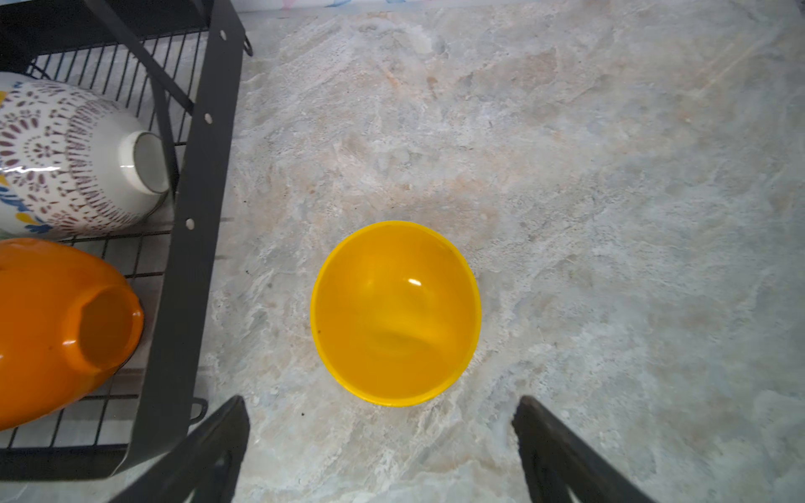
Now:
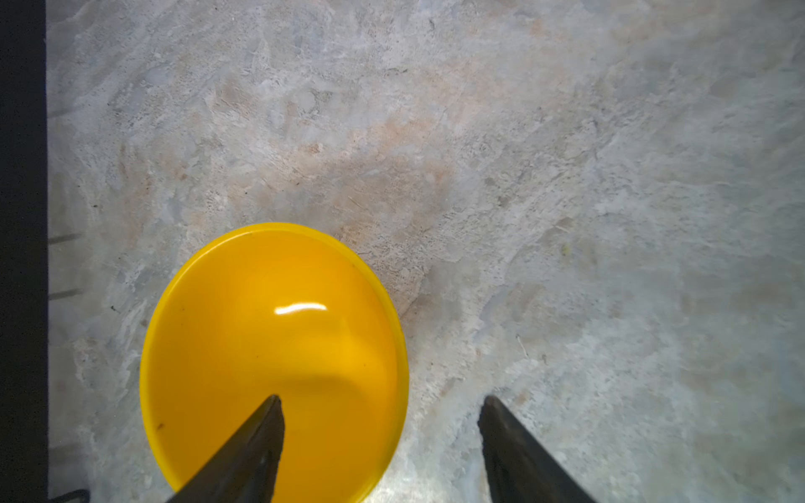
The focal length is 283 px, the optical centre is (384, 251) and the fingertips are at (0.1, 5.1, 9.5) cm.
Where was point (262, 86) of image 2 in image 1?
[374, 143]
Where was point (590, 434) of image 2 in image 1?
[586, 400]
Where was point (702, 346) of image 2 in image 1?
[661, 349]
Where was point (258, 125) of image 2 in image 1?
[369, 167]
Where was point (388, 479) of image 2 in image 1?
[440, 416]
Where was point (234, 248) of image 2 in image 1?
[378, 233]
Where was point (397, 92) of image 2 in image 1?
[465, 160]
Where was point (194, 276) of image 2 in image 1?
[347, 246]
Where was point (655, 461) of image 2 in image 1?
[631, 424]
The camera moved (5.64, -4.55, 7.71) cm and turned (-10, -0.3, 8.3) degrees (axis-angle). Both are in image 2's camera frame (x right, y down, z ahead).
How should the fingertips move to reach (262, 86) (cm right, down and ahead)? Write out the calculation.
In image 1: (374, 143)
Lens distortion: small
Without the rotation = (374, 143) rotated by (10, 0.3, -8.3) degrees = (354, 85)
Disparity in x = 354 - 262 = 92 px
Pixels from centre = 354 - 384 = -30 px
Depth = (focal length × move right - pixels from centre × move ahead) / disparity = (283 × 5.64 - (-30) × 7.71) / 92 = (1596.12 - (-231.3)) / 92 = 1827.42 / 92 = 19.9 cm
Right of the camera ≈ -8.6 cm
Down from the camera ≈ -10.8 cm
From the fingertips = (right, down, depth) - fingertips = (-8.6, -10.8, 19.9) - (0.1, 5.1, 9.5) = (-8.7, -15.9, 10.4) cm
Would closing now pinch that exact spot? no
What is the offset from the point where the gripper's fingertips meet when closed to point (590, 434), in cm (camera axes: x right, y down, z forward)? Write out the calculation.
In image 1: (586, 400)
Lens distortion: small
Without the rotation = (586, 400) rotated by (10, 0.3, -8.3) degrees = (590, 314)
Disparity in y = 314 - 434 = -120 px
Pixels from centre = 314 - 251 = 63 px
Depth = (focal length × move down - pixels from centre × move ahead) / disparity = (283 × (-4.55) - 63 × 7.71) / (-120) = (-1287.65 - 485.73) / (-120) = -1773.38 / (-120) = 14.8 cm
Right of the camera ≈ 10.8 cm
Down from the camera ≈ 9.0 cm
From the fingertips = (right, down, depth) - fingertips = (10.8, 9.0, 14.8) - (0.1, 5.1, 9.5) = (10.7, 3.9, 5.3) cm
Would closing now pinch that exact spot? no
